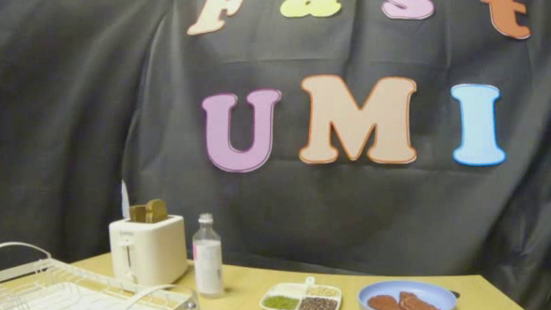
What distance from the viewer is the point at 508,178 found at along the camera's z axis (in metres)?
0.731

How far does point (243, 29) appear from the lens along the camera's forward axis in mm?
1203

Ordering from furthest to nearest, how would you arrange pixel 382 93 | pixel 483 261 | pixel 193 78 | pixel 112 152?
pixel 193 78 → pixel 112 152 → pixel 382 93 → pixel 483 261

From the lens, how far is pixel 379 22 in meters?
1.019

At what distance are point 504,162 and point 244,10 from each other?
4.082ft

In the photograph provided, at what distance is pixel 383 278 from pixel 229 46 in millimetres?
1134

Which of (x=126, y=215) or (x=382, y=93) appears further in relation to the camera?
(x=126, y=215)

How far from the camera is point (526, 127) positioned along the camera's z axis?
0.737 meters

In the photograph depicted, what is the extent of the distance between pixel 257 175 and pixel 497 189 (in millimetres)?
790

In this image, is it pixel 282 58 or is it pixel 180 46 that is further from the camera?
pixel 180 46

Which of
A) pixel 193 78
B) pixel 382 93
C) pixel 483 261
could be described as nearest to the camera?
pixel 483 261

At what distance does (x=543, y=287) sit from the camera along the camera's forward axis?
24.28 inches

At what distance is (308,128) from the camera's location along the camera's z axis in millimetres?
1026

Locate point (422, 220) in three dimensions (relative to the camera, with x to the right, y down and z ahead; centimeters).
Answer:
(44.3, 22.6, 83.7)

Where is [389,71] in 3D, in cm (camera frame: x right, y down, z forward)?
(36.3, -33.9, 96.6)

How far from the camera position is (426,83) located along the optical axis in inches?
36.01

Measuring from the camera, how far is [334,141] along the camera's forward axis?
3.239 ft

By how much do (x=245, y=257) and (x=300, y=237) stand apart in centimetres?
22.0

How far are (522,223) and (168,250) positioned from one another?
1.023m

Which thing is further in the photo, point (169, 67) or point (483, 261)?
point (169, 67)

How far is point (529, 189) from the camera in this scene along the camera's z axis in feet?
2.322

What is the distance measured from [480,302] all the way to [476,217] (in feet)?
1.166

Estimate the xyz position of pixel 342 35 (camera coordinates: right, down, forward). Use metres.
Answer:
(0.211, -0.519, 1.052)
